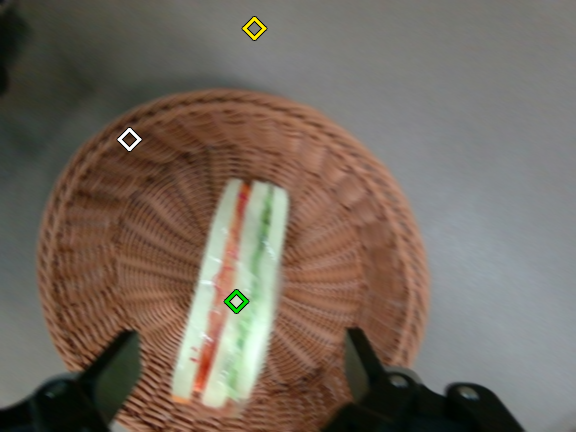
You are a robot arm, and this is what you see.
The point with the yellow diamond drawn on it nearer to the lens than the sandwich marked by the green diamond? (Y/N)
N
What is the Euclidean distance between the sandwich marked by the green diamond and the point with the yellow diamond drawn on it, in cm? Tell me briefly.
Roughly 21.1 cm in a straight line.
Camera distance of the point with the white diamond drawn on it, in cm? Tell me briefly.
Depth: 24.6 cm.
